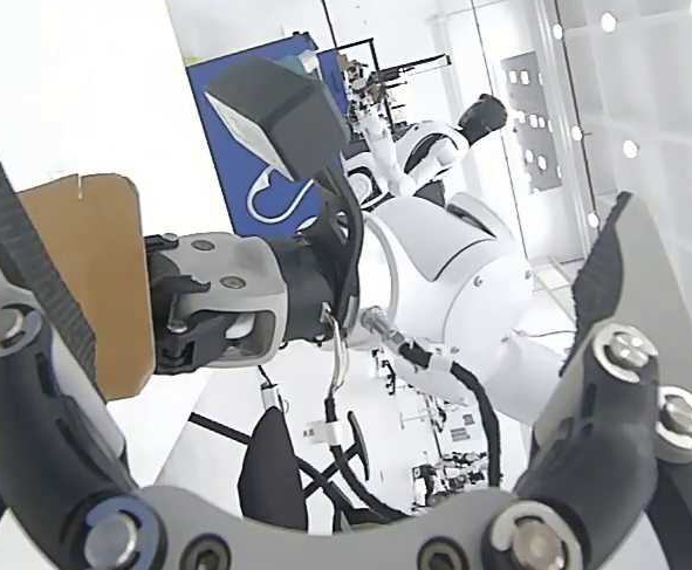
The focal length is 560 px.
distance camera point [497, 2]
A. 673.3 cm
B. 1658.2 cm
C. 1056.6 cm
A
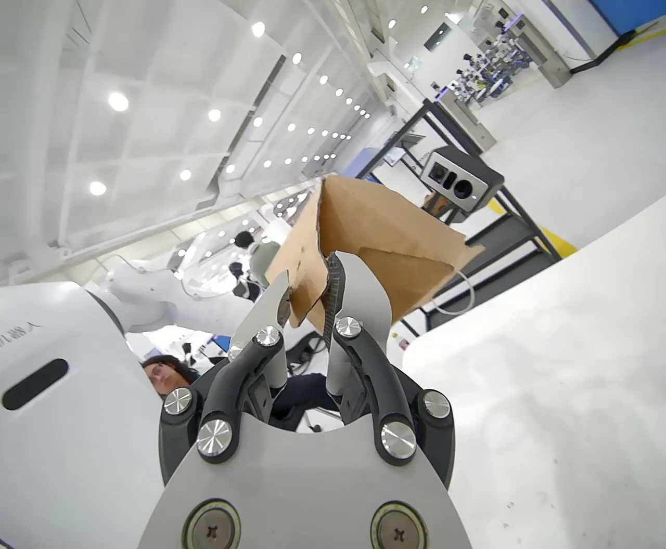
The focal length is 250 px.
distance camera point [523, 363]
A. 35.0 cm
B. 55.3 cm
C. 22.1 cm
A
